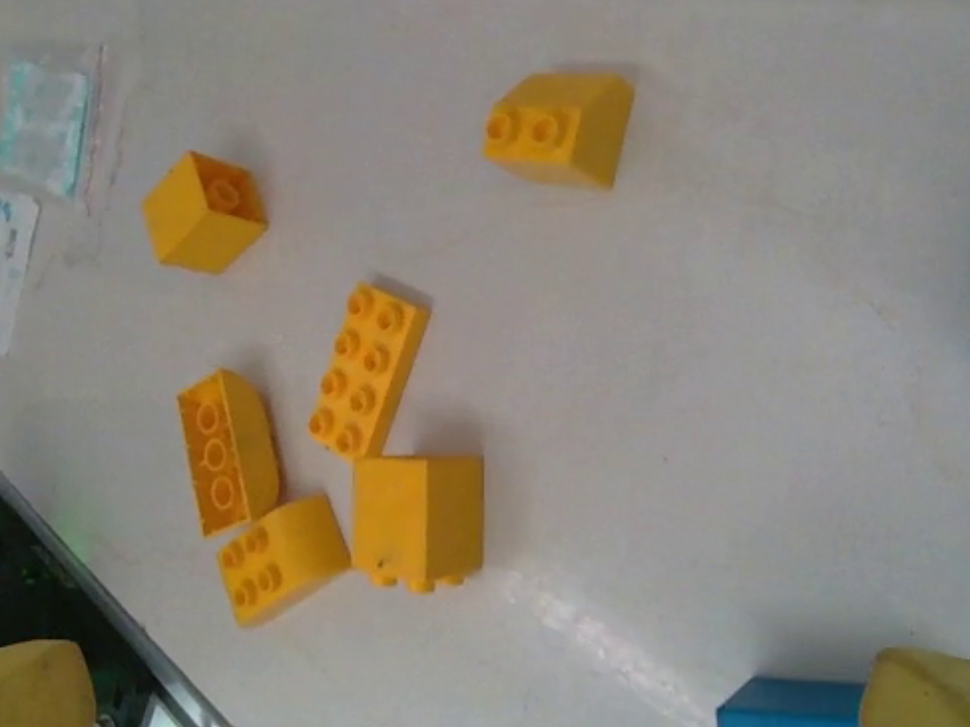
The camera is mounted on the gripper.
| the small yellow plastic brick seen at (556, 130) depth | 22.0 cm |
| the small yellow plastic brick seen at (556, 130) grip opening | 4.1 cm |
